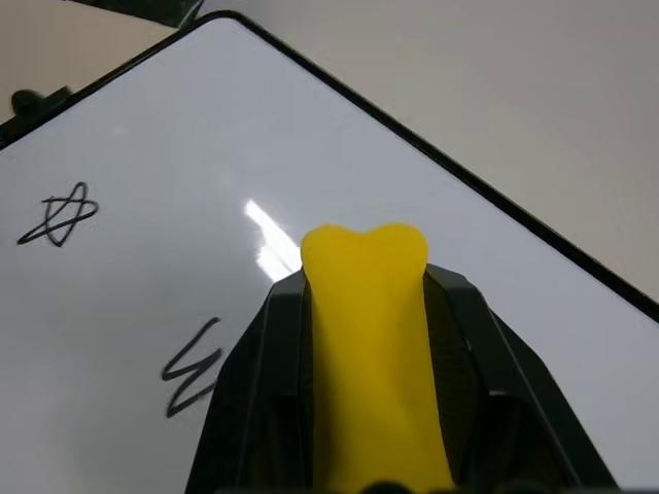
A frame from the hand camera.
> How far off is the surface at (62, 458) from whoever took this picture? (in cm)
10.4 centimeters
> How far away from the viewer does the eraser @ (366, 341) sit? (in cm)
9.0 centimeters
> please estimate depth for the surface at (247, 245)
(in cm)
12.6 centimeters
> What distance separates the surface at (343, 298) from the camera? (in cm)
9.2 centimeters
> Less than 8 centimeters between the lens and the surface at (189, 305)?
nope
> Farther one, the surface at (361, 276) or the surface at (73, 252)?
the surface at (73, 252)
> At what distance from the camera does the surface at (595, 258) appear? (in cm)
11.7 centimeters
